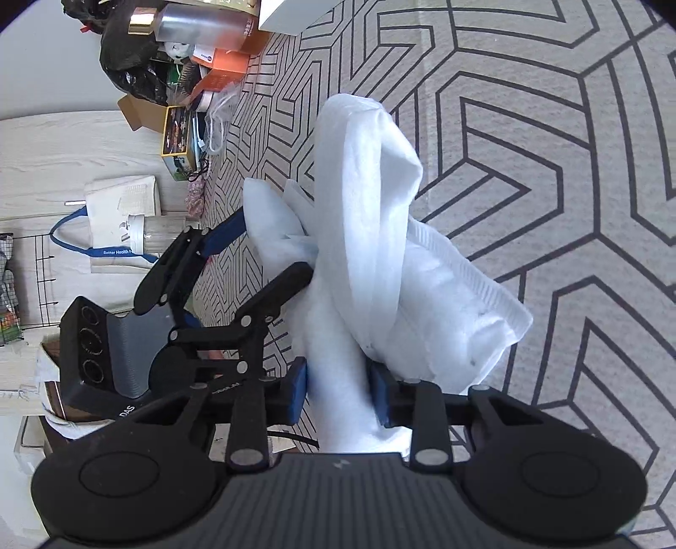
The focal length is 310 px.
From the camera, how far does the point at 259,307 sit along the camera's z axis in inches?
7.29

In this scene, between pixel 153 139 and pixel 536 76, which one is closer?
pixel 536 76

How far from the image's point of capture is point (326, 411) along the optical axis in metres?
0.128

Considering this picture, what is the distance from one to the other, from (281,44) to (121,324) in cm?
32.6

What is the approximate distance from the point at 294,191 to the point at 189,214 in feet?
1.563

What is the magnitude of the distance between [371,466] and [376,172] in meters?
0.095

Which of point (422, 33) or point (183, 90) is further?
point (183, 90)

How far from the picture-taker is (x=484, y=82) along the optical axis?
0.104 m

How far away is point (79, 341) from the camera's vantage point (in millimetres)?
157

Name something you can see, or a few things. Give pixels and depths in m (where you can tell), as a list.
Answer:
- wooden floor (64,144)
- bag (368,190): 0.110 m

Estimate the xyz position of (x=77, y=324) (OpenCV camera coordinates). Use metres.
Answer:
(-0.185, 0.024, 0.164)

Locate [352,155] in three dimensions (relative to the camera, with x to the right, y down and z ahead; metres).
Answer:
(0.005, -0.049, 0.107)

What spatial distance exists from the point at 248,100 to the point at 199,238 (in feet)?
0.769

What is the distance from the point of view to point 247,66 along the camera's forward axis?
35.8 cm

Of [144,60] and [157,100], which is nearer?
[144,60]

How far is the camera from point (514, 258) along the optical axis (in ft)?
0.349

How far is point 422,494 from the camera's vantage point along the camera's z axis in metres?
0.045

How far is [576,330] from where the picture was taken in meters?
0.087
